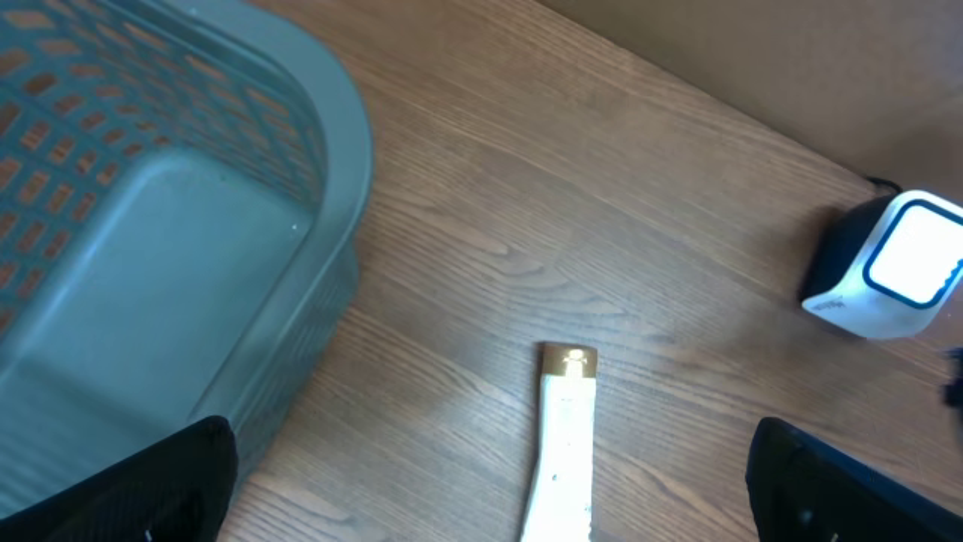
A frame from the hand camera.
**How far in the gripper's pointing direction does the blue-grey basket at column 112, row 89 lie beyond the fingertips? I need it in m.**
~0.306 meters

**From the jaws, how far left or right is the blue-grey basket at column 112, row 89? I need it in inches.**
10.7 inches left

